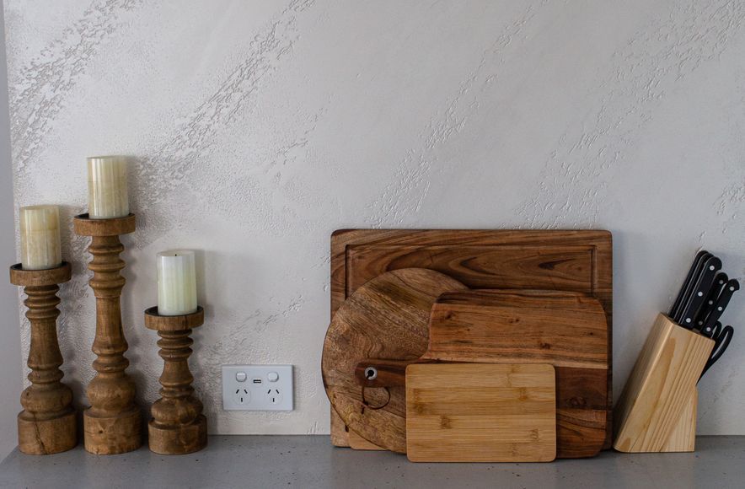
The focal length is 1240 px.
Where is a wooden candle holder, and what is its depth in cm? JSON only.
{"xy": [109, 344], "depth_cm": 195.0}
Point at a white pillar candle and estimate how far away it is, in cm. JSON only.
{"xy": [176, 282], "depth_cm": 191.6}
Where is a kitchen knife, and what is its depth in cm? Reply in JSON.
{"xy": [699, 292], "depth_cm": 189.6}
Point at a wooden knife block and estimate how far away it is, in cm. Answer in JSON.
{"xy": [662, 392], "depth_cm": 191.9}
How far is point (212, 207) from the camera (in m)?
1.973
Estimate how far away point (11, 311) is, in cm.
206.4
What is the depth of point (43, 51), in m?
1.941
